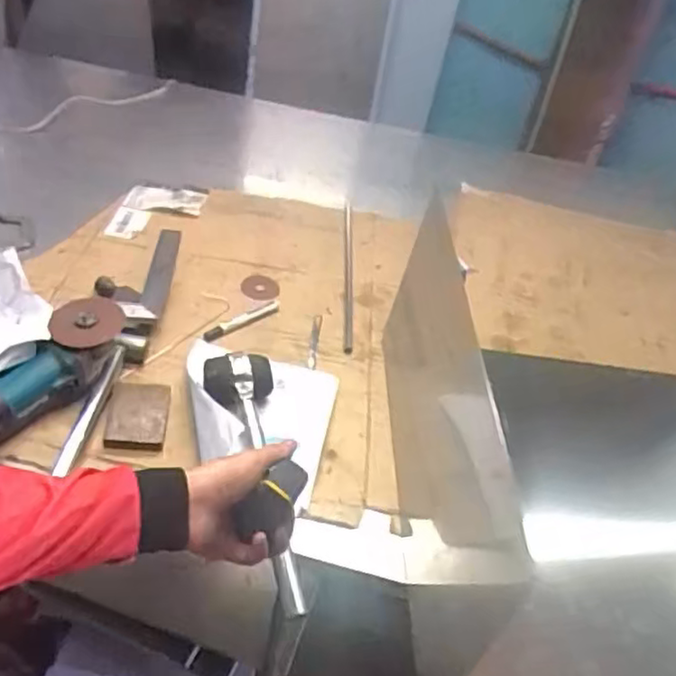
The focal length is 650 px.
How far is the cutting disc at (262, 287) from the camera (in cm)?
111.4
